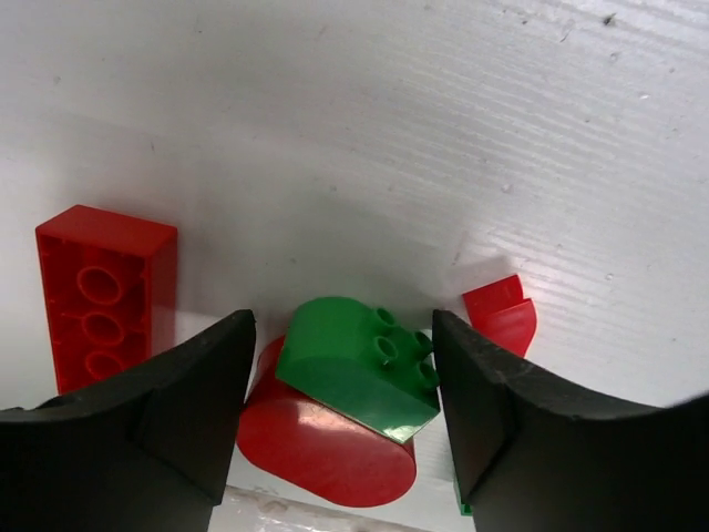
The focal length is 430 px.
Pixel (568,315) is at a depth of 146 millimeters.
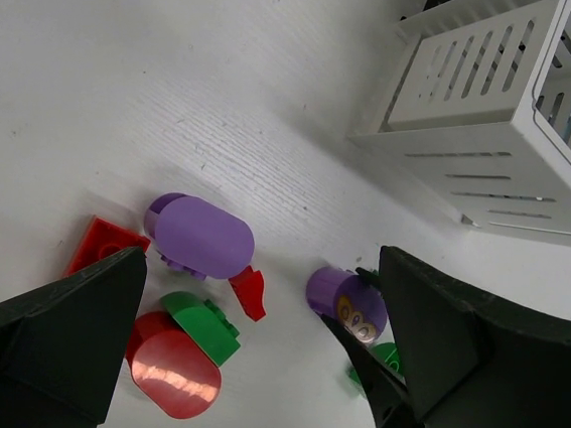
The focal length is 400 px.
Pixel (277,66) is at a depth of 271 millimeters.
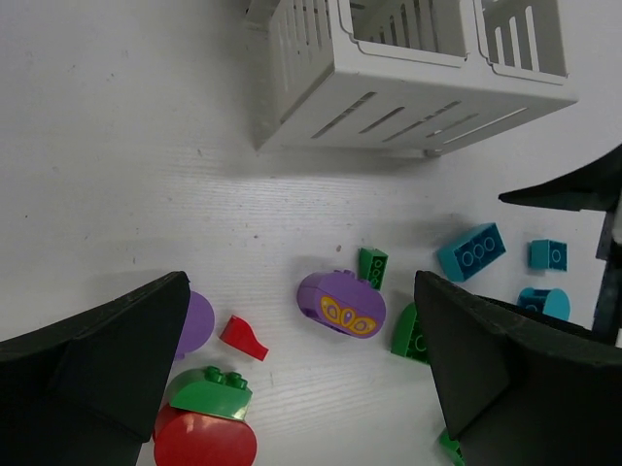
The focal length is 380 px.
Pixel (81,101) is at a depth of 244 millimeters.
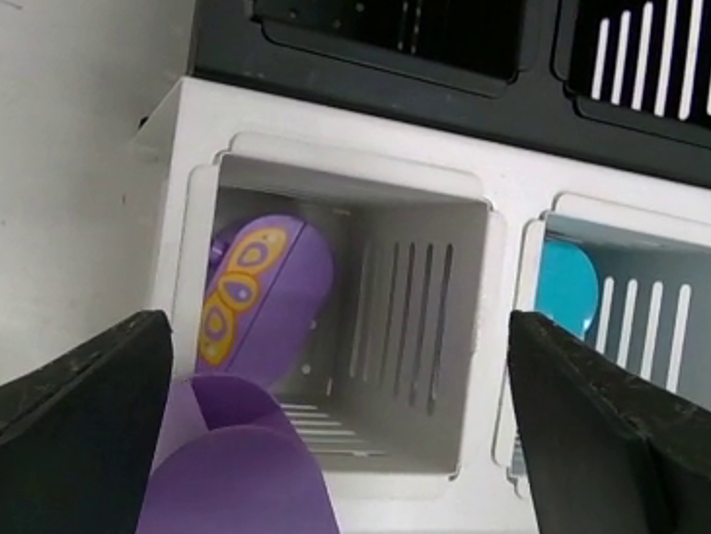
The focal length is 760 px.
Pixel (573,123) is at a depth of 215 millimeters.
